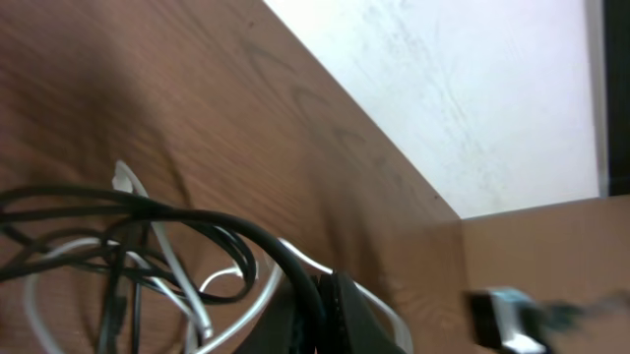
The image puts pixel (268, 118) at a depth of 15.8 inches.
Pixel (468, 100) sits 23.9 inches from the camera.
In the real scene, pixel (311, 92) and pixel (133, 132) are separated by 11.4 inches, point to point.
Pixel (179, 275) is at a depth of 10.1 inches.
Pixel (268, 118) lies at a distance from pixel (75, 118) of about 8.2 inches.
The camera is separated from pixel (392, 246) by 23.6 inches.
Looking at pixel (75, 118) and pixel (311, 92), the one further back is pixel (311, 92).
